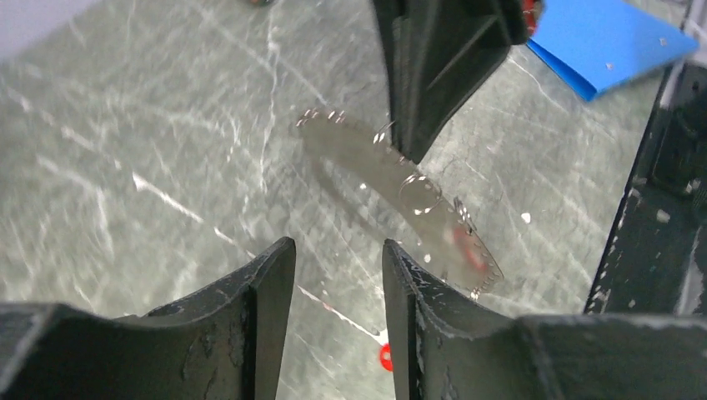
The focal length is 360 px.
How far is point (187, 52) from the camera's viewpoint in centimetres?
45.7

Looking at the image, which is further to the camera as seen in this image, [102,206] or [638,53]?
[638,53]

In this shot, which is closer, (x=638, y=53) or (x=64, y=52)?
(x=638, y=53)

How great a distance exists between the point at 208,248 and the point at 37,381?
1.054 feet

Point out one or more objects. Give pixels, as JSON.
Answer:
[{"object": "keyring", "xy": [393, 179]}]

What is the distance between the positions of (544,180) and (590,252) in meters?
0.080

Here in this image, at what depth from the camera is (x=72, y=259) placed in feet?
1.077

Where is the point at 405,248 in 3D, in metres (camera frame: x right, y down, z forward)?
(0.048, 0.042, 0.330)

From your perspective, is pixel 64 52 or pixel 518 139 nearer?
pixel 518 139

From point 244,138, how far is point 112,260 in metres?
0.172

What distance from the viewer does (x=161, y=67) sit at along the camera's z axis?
1.459ft

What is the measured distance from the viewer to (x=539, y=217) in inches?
13.53

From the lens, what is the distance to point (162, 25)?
1.581ft

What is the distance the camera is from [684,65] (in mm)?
436

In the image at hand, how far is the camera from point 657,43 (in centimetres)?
42.5

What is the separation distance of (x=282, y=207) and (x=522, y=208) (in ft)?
0.766

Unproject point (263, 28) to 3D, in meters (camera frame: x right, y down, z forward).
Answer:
(-0.118, -0.231, 0.477)

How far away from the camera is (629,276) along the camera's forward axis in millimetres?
315
